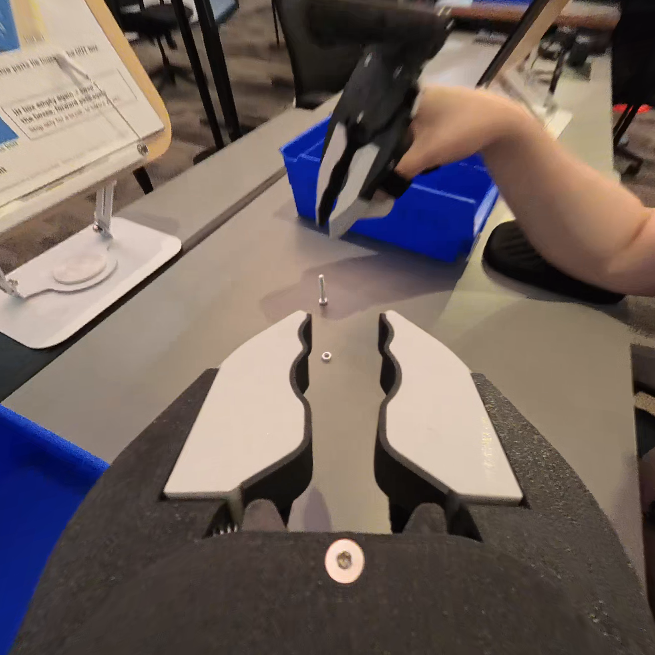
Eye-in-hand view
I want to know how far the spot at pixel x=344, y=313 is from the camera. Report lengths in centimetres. Approximately 40.3 centimetres
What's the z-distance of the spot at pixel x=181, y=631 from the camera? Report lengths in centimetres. Approximately 4.3 centimetres
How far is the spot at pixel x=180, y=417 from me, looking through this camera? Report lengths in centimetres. Approximately 8.0 centimetres
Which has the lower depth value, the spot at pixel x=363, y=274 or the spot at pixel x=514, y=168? The spot at pixel x=514, y=168
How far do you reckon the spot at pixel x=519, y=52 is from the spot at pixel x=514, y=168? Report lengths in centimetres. Approximately 69.0 centimetres
